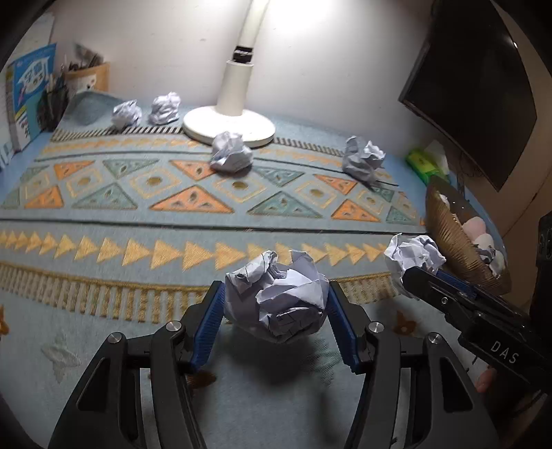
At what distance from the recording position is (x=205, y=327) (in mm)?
75

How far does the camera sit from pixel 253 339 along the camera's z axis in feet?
0.44

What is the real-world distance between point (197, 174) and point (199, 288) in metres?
0.14

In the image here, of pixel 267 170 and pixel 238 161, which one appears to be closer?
pixel 238 161

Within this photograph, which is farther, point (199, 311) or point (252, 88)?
point (252, 88)

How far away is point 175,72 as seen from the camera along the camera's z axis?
0.29 metres

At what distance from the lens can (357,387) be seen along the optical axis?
0.400ft

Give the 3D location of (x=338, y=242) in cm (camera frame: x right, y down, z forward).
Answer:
(7.0, 1.3, 22.0)

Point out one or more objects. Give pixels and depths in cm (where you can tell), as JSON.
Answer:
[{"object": "green tissue pack", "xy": [424, 161], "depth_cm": 47.7}, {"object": "pen holder", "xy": [86, 74]}, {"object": "patterned cloth", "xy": [138, 249], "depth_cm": 15.0}, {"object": "crumpled white paper ball", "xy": [276, 297], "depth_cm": 9.0}, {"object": "white desk lamp", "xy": [229, 126]}, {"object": "dark monitor", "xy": [473, 97]}]

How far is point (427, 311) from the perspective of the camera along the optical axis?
0.19 metres

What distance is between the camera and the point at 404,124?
45.9 cm

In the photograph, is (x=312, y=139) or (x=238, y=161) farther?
(x=312, y=139)

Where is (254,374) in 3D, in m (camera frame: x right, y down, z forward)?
(-0.013, 0.095, 0.116)

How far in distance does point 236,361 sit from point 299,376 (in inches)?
1.79

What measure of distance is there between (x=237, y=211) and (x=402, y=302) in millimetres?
199

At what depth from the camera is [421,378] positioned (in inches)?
1.83

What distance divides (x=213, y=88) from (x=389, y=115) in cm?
43.3

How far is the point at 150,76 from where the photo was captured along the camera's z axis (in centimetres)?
28.3
